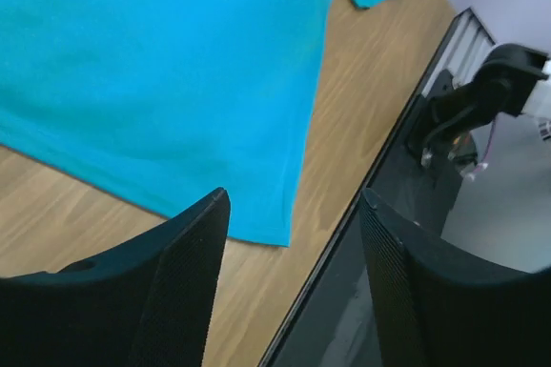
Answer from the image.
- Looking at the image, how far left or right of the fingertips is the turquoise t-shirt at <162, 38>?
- 12.2 cm to the left
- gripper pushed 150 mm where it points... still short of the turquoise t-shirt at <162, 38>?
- Yes
